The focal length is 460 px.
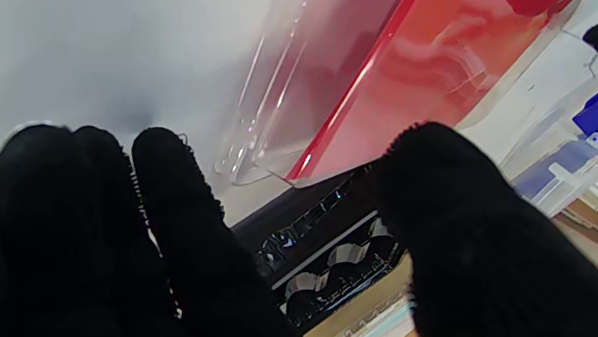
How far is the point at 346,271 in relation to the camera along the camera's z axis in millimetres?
280

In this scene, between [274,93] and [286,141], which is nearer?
[274,93]

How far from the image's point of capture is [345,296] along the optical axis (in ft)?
1.006

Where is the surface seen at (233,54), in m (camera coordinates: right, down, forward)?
(-0.020, -0.035, 0.140)

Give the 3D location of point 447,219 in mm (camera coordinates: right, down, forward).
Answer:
(21, 7, 75)

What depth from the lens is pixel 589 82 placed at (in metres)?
0.493

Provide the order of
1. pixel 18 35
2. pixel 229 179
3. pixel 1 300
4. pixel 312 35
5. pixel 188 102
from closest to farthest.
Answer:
pixel 1 300 < pixel 18 35 < pixel 188 102 < pixel 312 35 < pixel 229 179

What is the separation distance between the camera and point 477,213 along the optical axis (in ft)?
0.243

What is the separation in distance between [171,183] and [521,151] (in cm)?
48.4

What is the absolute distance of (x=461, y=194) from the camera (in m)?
0.077

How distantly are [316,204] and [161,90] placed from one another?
121 millimetres

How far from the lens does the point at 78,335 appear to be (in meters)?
0.070

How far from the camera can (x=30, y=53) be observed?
0.094 metres

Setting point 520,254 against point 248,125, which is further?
point 248,125

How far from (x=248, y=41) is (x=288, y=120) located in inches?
2.06

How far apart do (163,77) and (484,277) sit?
94 millimetres

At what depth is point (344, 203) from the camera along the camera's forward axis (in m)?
0.241

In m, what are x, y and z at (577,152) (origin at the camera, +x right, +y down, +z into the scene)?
(0.250, -0.016, 0.489)

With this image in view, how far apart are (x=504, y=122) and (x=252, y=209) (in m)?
0.271

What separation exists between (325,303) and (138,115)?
19.6cm

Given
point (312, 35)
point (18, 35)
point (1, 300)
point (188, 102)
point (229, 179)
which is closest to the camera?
point (1, 300)

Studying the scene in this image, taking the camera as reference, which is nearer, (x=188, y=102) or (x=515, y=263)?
(x=515, y=263)

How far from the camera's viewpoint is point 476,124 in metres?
0.366
